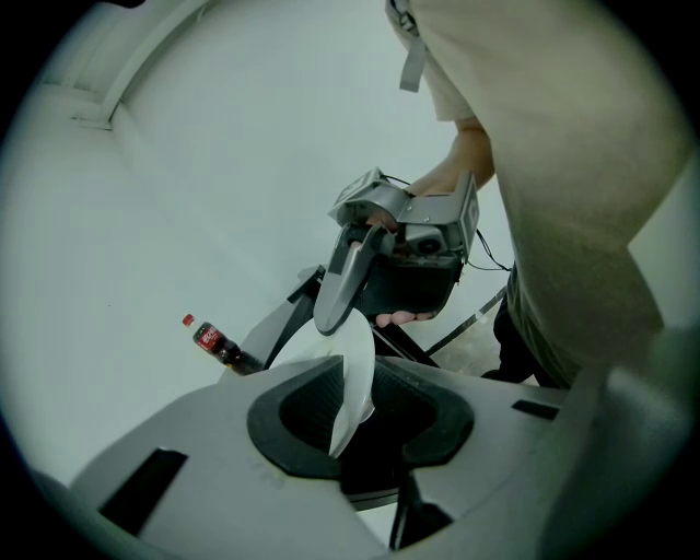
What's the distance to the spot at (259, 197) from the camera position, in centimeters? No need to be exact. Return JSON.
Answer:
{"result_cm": 57}
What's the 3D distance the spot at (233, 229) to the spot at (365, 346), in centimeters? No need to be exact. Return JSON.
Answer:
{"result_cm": 75}
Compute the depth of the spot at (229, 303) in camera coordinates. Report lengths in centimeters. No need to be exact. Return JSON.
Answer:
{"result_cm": 65}
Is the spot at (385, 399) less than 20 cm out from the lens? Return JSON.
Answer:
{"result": true}
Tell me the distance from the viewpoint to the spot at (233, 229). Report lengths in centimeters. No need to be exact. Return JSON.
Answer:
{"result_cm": 59}
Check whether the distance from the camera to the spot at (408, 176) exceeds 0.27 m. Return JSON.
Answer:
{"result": true}
